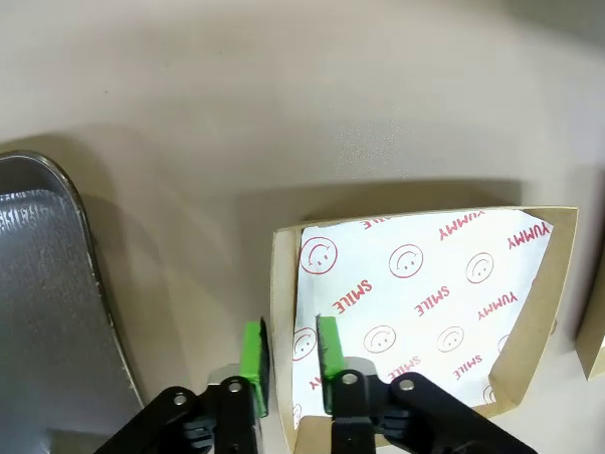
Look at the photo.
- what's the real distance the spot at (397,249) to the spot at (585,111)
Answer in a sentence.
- I get 139 millimetres.
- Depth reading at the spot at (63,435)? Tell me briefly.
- 182 millimetres from the camera.
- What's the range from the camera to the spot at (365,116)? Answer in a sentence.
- I'd say 144 millimetres.
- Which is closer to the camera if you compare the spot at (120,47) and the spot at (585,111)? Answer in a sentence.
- The spot at (120,47) is closest.
